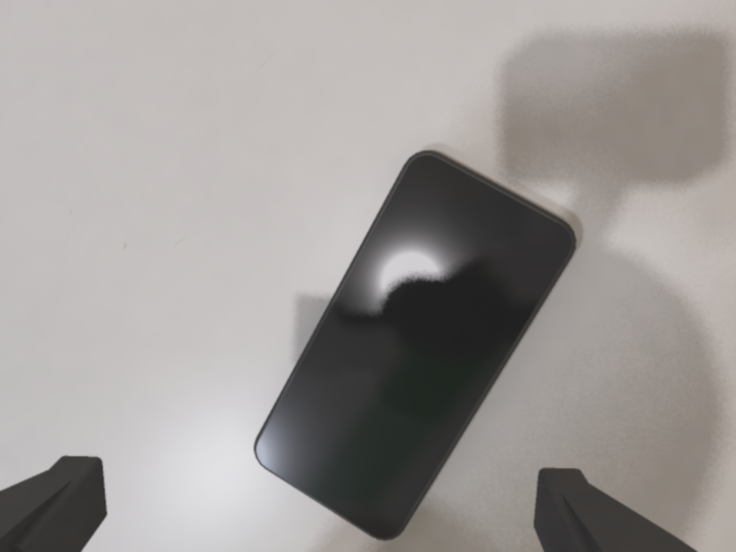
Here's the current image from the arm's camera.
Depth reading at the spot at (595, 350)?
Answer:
roughly 223mm
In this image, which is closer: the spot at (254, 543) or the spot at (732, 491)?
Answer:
the spot at (732, 491)
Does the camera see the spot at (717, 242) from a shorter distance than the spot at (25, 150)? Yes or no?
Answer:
yes
